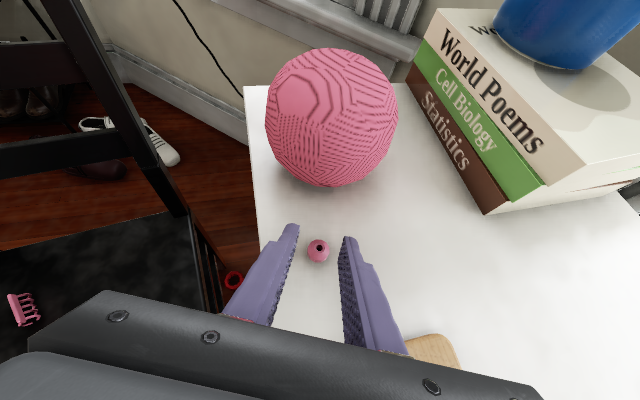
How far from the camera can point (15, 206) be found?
1.00 meters

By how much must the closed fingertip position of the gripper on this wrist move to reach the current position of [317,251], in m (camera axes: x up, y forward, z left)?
(-0.009, 0.011, 0.001)

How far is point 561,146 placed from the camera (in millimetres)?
207

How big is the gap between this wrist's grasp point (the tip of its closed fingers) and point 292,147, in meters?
0.08

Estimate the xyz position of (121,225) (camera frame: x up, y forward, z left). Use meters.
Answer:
(-0.057, 0.555, 0.444)

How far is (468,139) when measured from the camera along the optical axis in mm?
289

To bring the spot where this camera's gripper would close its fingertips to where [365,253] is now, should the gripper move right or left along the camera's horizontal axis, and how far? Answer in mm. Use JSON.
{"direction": "right", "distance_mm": 45}

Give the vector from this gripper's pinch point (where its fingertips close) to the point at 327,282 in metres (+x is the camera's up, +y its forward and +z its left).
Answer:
(-0.038, 0.016, -0.007)

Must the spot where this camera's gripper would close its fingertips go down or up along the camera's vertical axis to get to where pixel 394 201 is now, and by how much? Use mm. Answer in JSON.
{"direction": "up", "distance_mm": 34}

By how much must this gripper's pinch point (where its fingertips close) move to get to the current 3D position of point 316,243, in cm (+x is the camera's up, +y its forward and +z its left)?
(-0.3, 1.5, 0.2)

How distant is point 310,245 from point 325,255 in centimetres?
1.6

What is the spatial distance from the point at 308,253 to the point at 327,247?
0.058 feet

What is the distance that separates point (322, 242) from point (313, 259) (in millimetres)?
17

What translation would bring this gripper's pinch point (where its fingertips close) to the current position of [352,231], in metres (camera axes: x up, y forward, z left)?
(0.004, 0.044, -0.033)

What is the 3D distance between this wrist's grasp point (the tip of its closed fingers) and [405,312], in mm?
99

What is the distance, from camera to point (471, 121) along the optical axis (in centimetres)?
28.1

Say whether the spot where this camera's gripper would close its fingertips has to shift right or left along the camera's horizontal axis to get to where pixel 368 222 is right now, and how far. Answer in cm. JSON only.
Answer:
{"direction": "right", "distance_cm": 5.1}

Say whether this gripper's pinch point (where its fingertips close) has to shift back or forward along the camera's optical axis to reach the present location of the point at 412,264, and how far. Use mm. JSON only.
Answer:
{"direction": "forward", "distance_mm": 36}

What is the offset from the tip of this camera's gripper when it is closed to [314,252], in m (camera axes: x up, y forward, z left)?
(-0.010, 0.011, 0.004)

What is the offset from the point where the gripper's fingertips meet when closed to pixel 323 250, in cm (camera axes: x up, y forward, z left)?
(-0.8, 1.3, -0.4)
